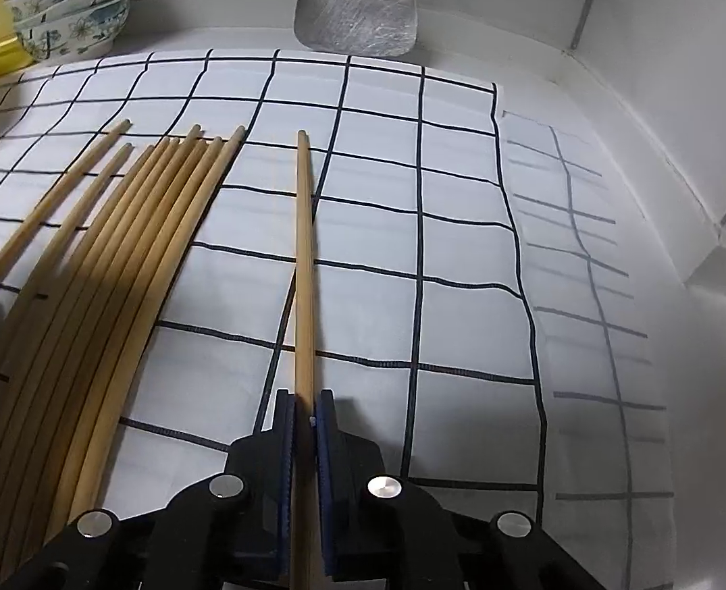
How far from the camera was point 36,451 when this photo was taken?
0.095 meters

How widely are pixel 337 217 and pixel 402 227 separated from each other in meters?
0.028

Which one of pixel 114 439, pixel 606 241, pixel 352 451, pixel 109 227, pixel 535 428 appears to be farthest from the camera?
pixel 606 241

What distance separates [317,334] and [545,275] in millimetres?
109

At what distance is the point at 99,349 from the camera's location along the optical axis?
122mm

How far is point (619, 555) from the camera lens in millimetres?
107

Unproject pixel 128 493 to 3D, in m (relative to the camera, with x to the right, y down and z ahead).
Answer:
(-0.068, 0.060, 0.099)

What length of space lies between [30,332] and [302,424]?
11.0 cm

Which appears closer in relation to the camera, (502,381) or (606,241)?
(502,381)

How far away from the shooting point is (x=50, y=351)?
0.386 feet

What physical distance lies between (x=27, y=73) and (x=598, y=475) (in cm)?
46.6

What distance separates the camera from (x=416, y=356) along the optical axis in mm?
143

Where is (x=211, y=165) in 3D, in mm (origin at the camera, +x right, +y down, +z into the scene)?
(-73, -65, 190)

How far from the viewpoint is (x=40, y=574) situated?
0.037 metres

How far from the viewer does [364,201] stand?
18.7 cm

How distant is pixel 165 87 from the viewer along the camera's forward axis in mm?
226

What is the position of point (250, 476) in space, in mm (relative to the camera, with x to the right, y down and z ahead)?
(-22, 36, 75)

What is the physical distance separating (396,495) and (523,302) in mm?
117

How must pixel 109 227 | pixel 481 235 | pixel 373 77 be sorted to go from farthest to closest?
pixel 373 77
pixel 481 235
pixel 109 227

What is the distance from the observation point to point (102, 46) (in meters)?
0.271

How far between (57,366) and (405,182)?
17.3 cm

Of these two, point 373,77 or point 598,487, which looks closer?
point 598,487
